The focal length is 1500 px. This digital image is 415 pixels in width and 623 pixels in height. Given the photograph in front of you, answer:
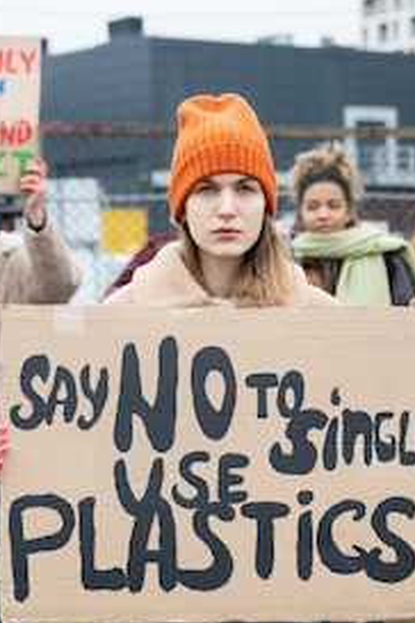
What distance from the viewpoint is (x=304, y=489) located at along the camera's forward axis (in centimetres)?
284

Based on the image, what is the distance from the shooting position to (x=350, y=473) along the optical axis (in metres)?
2.84

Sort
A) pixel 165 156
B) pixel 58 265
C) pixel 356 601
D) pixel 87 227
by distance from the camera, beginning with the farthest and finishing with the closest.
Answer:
pixel 165 156
pixel 87 227
pixel 58 265
pixel 356 601

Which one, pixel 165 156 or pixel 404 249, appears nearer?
pixel 404 249

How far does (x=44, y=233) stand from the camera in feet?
15.9

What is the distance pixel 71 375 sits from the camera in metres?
2.86

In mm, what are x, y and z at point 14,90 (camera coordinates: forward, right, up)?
(5390, -683, 782)

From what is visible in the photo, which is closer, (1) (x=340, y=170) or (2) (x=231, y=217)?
(2) (x=231, y=217)

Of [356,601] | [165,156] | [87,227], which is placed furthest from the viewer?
[165,156]

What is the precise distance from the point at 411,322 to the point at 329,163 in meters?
2.62

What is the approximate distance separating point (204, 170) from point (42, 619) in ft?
2.98

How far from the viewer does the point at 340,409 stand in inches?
112

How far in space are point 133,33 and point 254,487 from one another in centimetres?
4677

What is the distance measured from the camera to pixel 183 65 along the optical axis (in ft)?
154

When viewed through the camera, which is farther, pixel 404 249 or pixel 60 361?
pixel 404 249

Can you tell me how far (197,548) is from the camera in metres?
2.80

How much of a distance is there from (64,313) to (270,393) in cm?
42

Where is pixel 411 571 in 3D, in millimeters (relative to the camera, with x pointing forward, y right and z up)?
(2817, 388, -493)

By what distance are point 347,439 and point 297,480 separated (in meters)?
0.12

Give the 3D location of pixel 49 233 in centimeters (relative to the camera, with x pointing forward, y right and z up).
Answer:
(487, -51, 25)

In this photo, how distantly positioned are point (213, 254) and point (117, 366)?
0.29 m

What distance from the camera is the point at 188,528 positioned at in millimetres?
2815

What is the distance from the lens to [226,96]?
3.07 m
